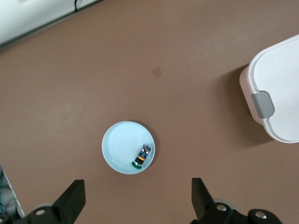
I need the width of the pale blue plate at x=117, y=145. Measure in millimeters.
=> ~187 mm
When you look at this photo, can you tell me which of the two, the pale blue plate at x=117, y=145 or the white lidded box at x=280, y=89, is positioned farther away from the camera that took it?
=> The pale blue plate
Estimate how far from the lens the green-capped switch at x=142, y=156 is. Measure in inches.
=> ~23.3 in
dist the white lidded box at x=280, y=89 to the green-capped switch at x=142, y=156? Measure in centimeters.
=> ~42.1 cm
